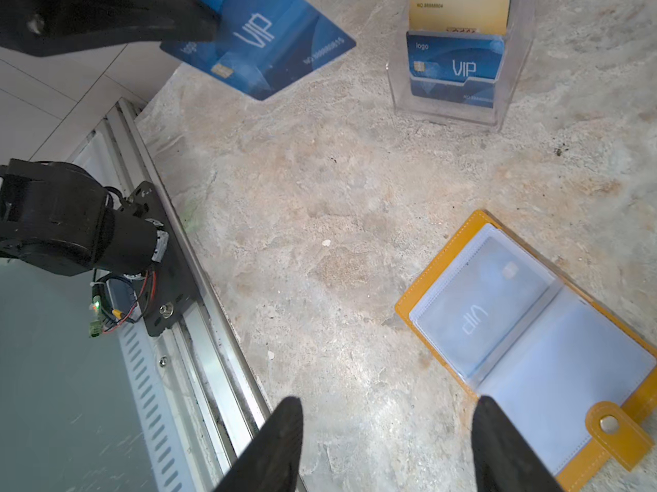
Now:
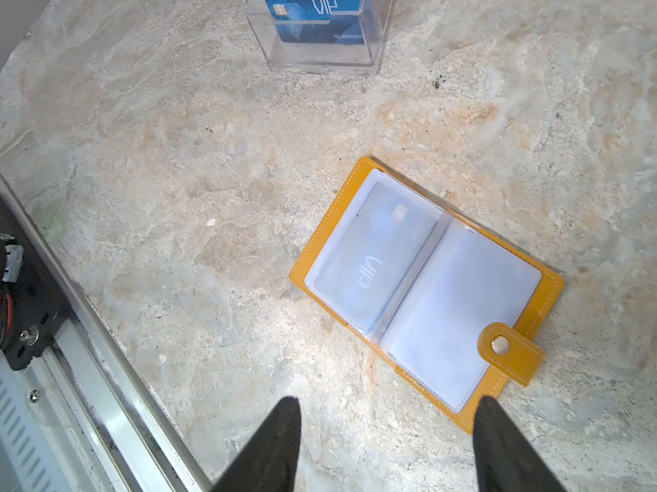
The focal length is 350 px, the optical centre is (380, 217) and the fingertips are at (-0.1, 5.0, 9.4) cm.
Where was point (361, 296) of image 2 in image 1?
[463, 341]
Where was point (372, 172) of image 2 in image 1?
[485, 226]
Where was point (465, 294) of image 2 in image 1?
[572, 363]
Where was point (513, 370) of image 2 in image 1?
[619, 452]
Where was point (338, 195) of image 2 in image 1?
[449, 242]
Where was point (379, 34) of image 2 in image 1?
[506, 97]
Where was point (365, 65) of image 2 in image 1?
[488, 123]
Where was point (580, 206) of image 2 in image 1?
out of view
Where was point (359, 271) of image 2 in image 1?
[463, 317]
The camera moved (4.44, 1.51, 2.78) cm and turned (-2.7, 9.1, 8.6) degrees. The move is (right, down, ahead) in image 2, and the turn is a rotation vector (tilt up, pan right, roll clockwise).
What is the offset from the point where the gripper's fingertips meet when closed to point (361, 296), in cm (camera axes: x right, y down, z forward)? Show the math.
In image 1: (463, 341)
Lens distortion: small
Without the rotation = (463, 341) rotated by (2.7, -9.1, -8.6) degrees = (421, 311)
Disparity in x = 421 - 361 = 60 px
Pixels from centre = 421 - 380 = 41 px
Depth = (focal length × move right - pixels from centre × move ahead) / disparity = (350 × 4.44 - 41 × 2.78) / 60 = (1554 - 113.98) / 60 = 1440.02 / 60 = 24.0 cm
Right of the camera ≈ -1.3 cm
Down from the camera ≈ 5.0 cm
From the fingertips = (right, down, depth) - fingertips = (-1.3, 5.0, 24.0) - (-0.1, 5.0, 9.4) = (-1.2, 0.0, 14.6) cm
Is that point where the fingertips would close? no
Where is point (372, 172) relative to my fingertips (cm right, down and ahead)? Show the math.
In image 1: (485, 226)
Lens distortion: small
Without the rotation = (485, 226) rotated by (2.7, -9.1, -8.6) degrees = (426, 198)
Disparity in x = 426 - 372 = 54 px
Pixels from centre = 426 - 380 = 46 px
Depth = (focal length × move right - pixels from centre × move ahead) / disparity = (350 × 4.44 - 46 × 2.78) / 54 = (1554 - 127.88) / 54 = 1426.12 / 54 = 26.4 cm
Right of the camera ≈ -0.6 cm
Down from the camera ≈ -3.1 cm
From the fingertips = (right, down, depth) - fingertips = (-0.6, -3.1, 26.4) - (-0.1, 5.0, 9.4) = (-0.5, -8.1, 17.0) cm
Is that point where the fingertips would close? no
